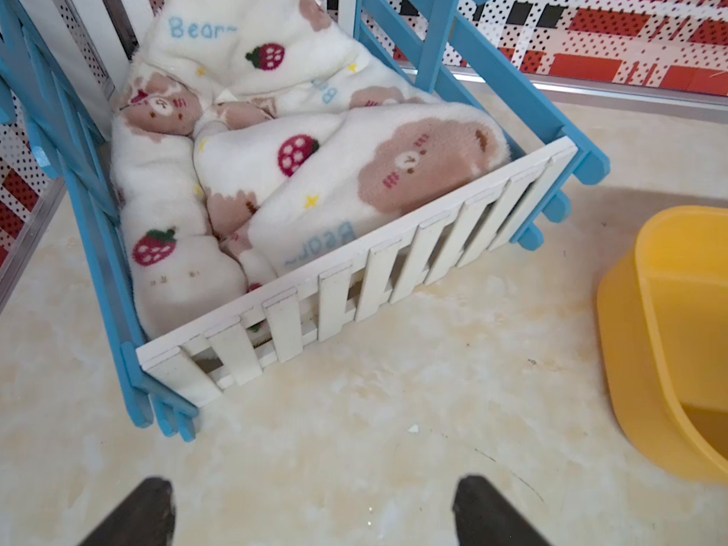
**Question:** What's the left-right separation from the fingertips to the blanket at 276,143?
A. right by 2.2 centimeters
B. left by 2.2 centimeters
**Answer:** B. left by 2.2 centimeters

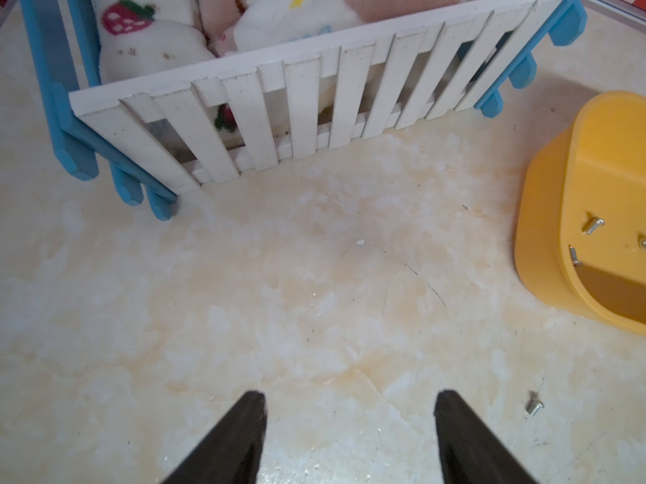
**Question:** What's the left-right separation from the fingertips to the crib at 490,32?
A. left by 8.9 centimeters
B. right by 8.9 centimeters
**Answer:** B. right by 8.9 centimeters

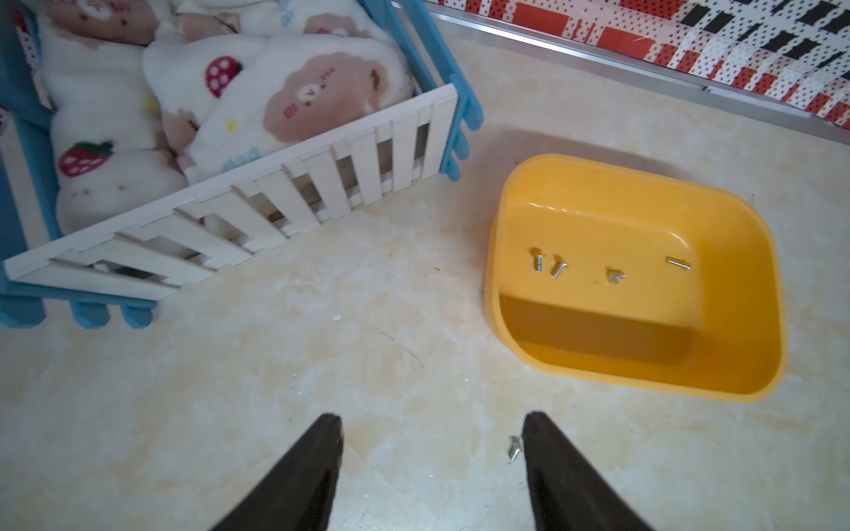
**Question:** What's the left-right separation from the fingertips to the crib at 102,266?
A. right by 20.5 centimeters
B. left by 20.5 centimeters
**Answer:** B. left by 20.5 centimeters

